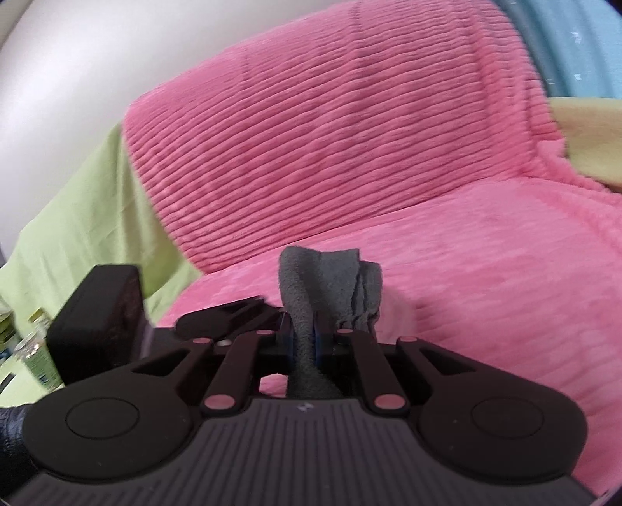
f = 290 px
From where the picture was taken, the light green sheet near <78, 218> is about 64.3 centimetres away.
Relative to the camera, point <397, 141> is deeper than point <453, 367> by 39.1 centimetres.
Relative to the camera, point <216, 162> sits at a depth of 50.3 centimetres.
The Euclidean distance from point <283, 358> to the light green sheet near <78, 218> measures 85.5 centimetres.
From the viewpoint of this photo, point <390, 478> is 3.4 centimetres away.
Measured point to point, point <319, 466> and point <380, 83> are 52.2 centimetres apart.
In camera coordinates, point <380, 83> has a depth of 43.2 centimetres.
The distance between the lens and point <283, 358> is 9.5 centimetres.
